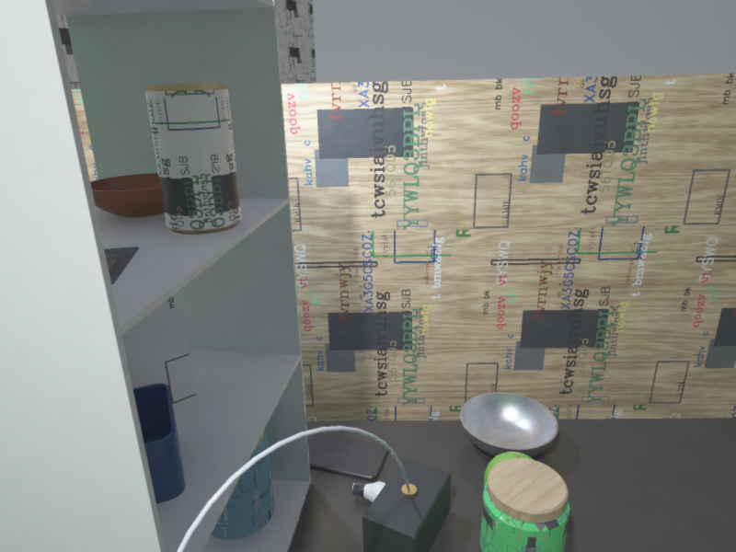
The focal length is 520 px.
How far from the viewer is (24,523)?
0.335 metres

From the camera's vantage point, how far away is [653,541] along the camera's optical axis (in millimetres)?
625

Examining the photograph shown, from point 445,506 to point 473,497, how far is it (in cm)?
6.2

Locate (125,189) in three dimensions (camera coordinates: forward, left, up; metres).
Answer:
(0.566, 0.262, 0.094)

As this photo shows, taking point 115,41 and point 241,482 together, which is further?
point 241,482

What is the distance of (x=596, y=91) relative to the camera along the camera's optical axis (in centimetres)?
87.4

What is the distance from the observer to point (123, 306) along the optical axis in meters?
0.306

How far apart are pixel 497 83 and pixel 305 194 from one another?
0.377 m

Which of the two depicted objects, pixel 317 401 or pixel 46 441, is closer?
pixel 46 441

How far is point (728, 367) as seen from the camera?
104.8 centimetres

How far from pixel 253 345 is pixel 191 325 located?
0.082 m

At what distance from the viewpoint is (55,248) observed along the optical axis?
0.860 ft

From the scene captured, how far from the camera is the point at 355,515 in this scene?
0.672 metres

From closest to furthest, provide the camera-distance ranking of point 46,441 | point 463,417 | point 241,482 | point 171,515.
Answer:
point 46,441 → point 171,515 → point 241,482 → point 463,417

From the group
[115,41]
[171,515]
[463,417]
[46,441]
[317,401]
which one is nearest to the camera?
[46,441]

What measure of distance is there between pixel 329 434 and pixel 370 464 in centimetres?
9.3

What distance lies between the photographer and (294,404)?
26.88 inches

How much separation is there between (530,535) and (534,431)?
0.325 metres

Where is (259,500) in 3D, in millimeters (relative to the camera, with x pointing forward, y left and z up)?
(629, 130, -268)

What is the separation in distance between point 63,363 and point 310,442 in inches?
21.99

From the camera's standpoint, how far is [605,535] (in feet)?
2.079

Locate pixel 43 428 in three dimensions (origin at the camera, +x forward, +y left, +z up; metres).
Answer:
(0.304, 0.188, -0.088)
